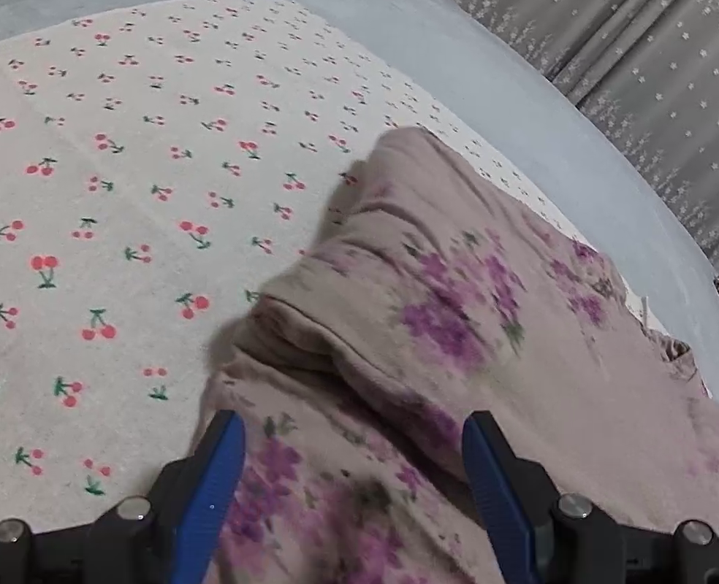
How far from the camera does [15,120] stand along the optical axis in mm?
178

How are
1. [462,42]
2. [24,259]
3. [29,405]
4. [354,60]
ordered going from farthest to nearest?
1. [462,42]
2. [354,60]
3. [24,259]
4. [29,405]

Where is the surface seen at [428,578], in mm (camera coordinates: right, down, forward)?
(24, 97, 129)

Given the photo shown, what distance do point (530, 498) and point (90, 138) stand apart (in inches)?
9.80

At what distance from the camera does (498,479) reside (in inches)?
3.37

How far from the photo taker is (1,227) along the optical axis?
149 mm

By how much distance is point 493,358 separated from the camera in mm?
177

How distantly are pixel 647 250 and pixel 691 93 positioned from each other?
67.88 inches

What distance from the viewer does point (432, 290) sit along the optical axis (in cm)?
17.6

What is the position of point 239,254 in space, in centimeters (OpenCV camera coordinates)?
(-5.7, -1.8, 21.0)

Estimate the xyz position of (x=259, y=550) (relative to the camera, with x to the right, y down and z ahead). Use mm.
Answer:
(-28, 72, 109)

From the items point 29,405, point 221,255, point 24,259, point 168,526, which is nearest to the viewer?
point 168,526

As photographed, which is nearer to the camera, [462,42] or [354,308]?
[354,308]

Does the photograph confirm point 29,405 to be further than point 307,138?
No

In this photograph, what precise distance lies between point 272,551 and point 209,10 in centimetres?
42.4

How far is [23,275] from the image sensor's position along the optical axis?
0.145m

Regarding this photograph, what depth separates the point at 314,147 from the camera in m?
0.291

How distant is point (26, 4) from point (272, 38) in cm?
22.7

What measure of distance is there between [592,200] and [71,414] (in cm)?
66.7

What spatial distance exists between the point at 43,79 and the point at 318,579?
11.72 inches

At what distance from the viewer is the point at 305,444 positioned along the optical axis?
0.136 m

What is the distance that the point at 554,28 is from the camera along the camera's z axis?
170.8 cm

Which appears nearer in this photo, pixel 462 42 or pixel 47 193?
pixel 47 193
